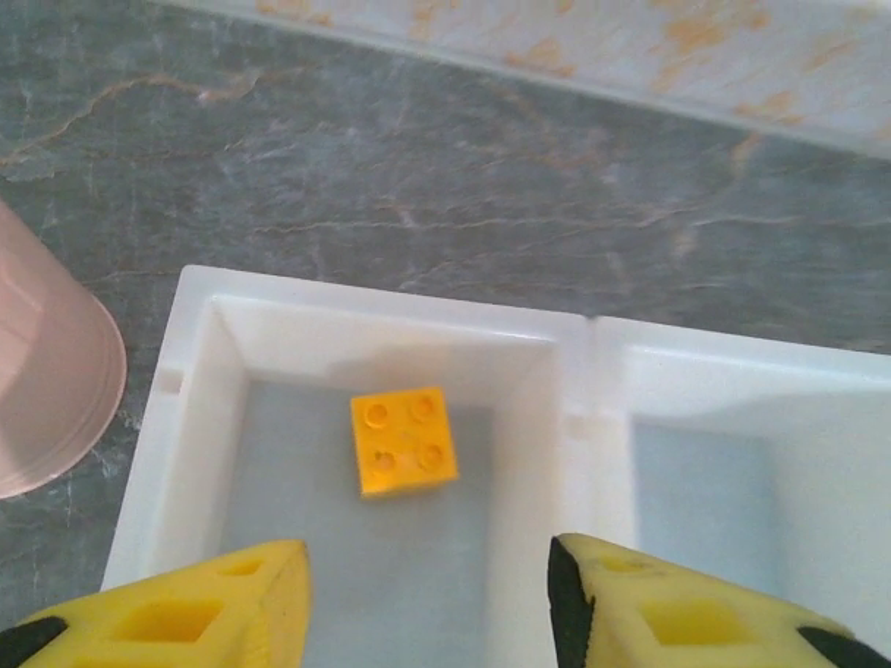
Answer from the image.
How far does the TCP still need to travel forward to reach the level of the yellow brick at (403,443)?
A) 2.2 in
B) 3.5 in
B
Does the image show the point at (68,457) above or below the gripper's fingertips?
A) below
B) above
B
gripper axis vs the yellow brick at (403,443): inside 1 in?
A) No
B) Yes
A
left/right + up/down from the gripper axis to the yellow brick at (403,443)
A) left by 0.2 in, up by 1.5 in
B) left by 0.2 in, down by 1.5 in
B
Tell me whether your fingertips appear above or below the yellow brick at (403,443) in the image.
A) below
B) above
A
